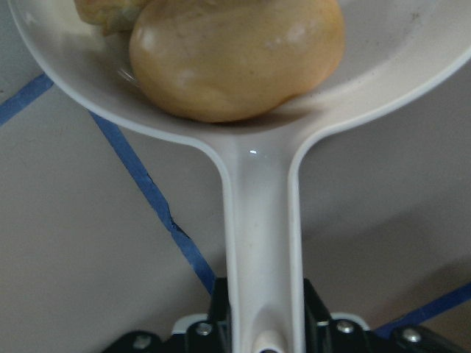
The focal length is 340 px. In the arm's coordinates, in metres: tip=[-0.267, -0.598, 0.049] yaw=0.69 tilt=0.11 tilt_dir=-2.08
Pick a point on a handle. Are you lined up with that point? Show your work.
Handle: at (260, 194)
Spot straight below the gripper: (262, 301)
Offset right in the image ≈ 0.000 m
Offset up in the image ≈ 0.053 m
Image right, in the arm's axes = (cos(yaw), sin(yaw)) = (cos(0.69), sin(0.69)) = (0.771, 0.637)
Image up, in the arm's axes = (-sin(yaw), cos(yaw)) = (-0.637, 0.771)
Move = offset right · image right + offset up · image up = 0.000 · (0.771, 0.637) + 0.053 · (-0.637, 0.771) = (-0.034, 0.041) m
Target = tip + move = (-0.267, -0.598) + (-0.034, 0.041) = (-0.301, -0.557) m
Length of the move = √((-0.034)² + 0.041²) = 0.053 m
Lined up (within 0.02 m)? 0.053 ≥ 0.02, so no
